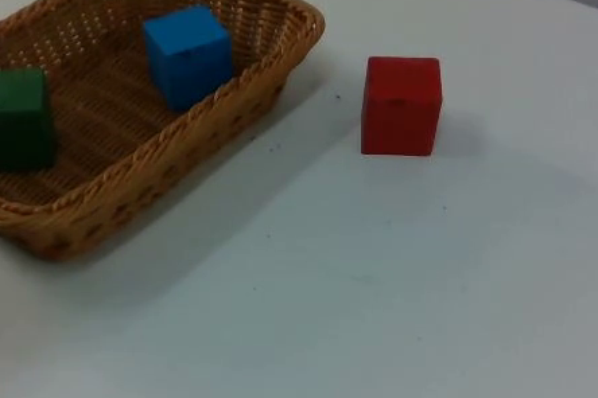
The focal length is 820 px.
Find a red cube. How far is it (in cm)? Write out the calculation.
Pixel: (402, 104)
Endpoints: (400, 154), (404, 58)
Span in pixels = sqrt((404 - 400)^2 + (154 - 58)^2) = 96 px
Actual span ≈ 6.7 cm
Depth = focal length * actual span / span in pixels = 820 * 6.7 / 96 = 57.2 cm
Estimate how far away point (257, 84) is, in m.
0.553
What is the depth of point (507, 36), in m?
0.682
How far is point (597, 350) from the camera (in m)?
0.472
